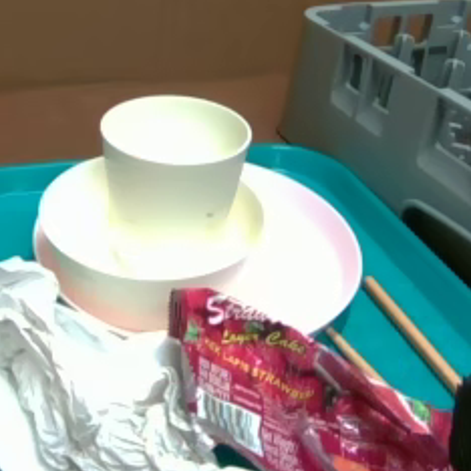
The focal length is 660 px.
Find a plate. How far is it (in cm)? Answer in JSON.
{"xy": [312, 254], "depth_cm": 38.6}
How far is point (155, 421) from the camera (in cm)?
24.4
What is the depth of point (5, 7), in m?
0.569
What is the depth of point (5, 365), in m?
0.274
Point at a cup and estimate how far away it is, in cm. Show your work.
Pixel: (176, 164)
Edge pixels: (105, 166), (242, 166)
Apparent span = 242 - 105 = 137 px
Real span ≈ 6.7 cm
Depth = focal length · real span / apparent span = 660 · 6.7 / 137 = 32.3 cm
